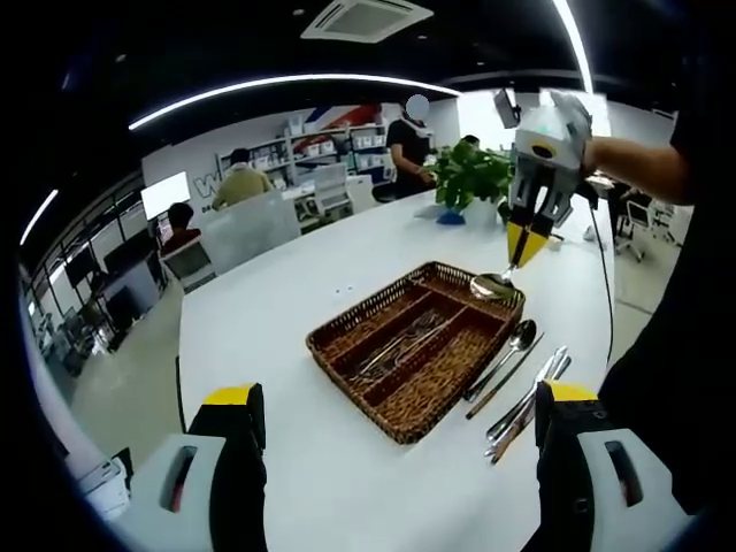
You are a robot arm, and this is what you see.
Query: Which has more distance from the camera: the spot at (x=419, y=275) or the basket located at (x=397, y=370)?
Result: spot at (x=419, y=275)
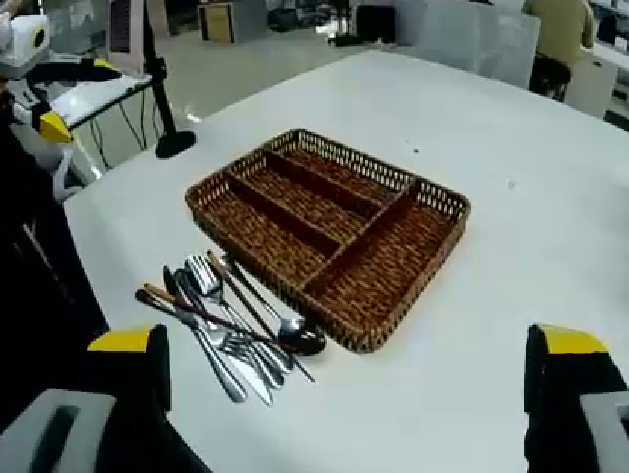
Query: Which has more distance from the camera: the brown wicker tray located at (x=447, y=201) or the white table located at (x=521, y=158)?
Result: white table
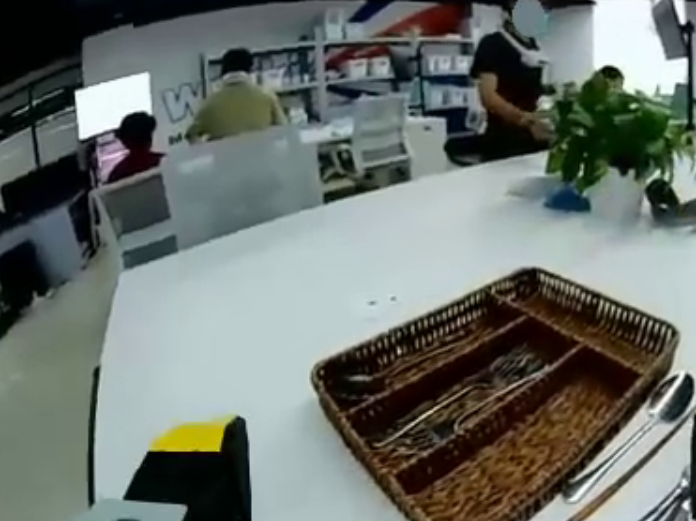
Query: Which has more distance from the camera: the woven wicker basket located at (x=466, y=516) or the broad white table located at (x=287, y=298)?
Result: broad white table
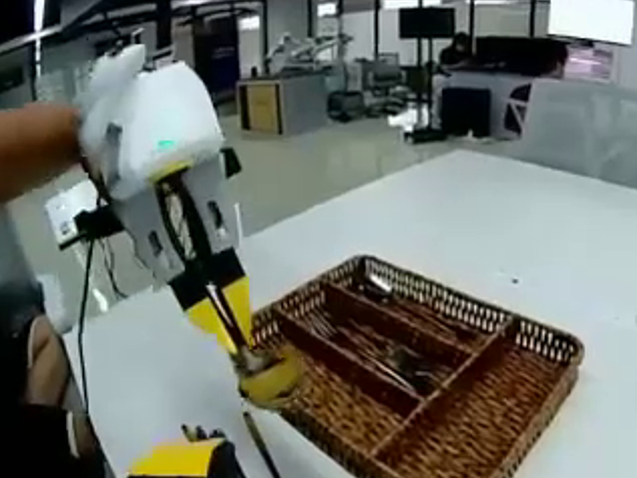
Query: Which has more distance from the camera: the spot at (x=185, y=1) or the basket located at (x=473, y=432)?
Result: spot at (x=185, y=1)
